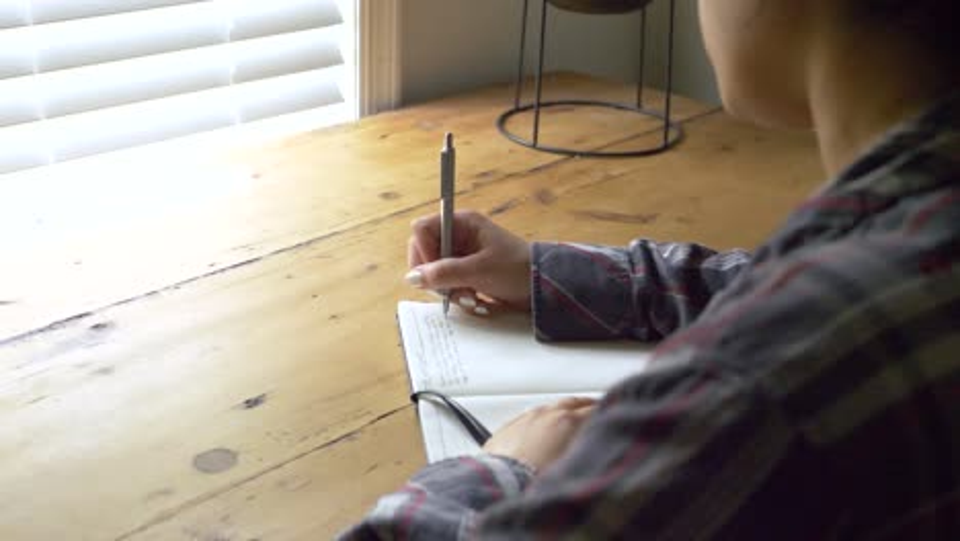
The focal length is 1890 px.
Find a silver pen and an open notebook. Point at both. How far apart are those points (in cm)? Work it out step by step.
Silver pen: pixel (448, 203), depth ≈ 145.0 cm
Open notebook: pixel (497, 369), depth ≈ 136.0 cm
Difference across the image ≈ 12.8 cm
Depth difference = 145.0 - 136.0 = 9.0 cm
Distance = sqrt(difference across the image^2 + depth difference^2) = sqrt(12.8^2 + 9.0^2) = 15.6 cm
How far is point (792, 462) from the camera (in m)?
0.95
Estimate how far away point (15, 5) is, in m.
1.69
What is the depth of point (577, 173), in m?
1.78
